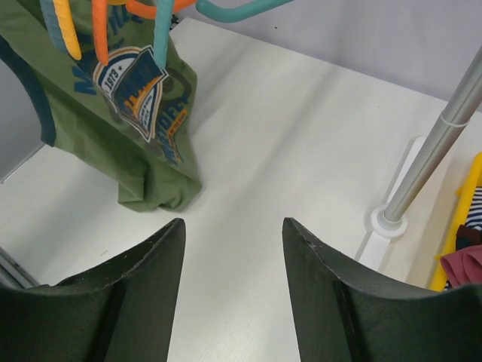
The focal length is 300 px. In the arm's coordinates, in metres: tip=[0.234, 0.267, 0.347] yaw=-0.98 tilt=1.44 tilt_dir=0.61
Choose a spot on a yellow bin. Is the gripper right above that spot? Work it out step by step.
Yellow bin: pixel (465, 191)
Going straight down, the gripper lands at: (259, 318)
Offset right in the image ≈ 0.313 m
Offset up in the image ≈ 0.157 m
Image right, in the arm's axes = (cos(yaw), sin(yaw)) = (cos(-0.98), sin(-0.98)) = (0.557, -0.830)
Image up, in the arm's axes = (-sin(yaw), cos(yaw)) = (0.830, 0.557)
Move = offset right × image right + offset up × image up = 0.313 × (0.557, -0.830) + 0.157 × (0.830, 0.557) = (0.305, -0.172) m
Target = tip + move = (0.234, 0.267) + (0.305, -0.172) = (0.539, 0.095) m
Distance to move = √(0.305² + (-0.172)²) = 0.350 m
Lined up (within 0.02 m)? 0.350 ≥ 0.02, so no
